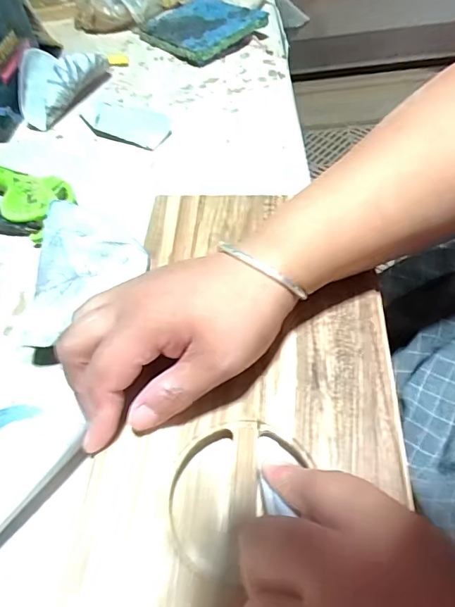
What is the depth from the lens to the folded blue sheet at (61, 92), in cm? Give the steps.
Edges: (18, 75), (109, 75)
Actual size across the view ≈ 9.3 cm
Size in the image = 109 - 18 = 91 px
Focal length ≈ 450 px
Distance from the camera = focal length × actual size / size in the image = 450 × 9.3 / 91 = 46.0 cm
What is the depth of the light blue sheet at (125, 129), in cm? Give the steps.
Edges: (82, 112), (169, 136)
Actual size across the view ≈ 8.6 cm
Size in the image = √((169 - 82)² + (136 - 112)²) = 90 px
Distance from the camera = focal length × actual size / size in the image = 450 × 8.6 / 90 = 43.0 cm
